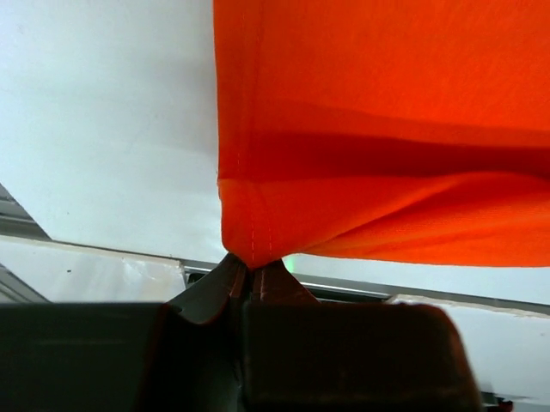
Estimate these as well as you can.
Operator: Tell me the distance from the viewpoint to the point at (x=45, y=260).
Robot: around 12.9 inches
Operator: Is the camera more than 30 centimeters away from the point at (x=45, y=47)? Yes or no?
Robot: no
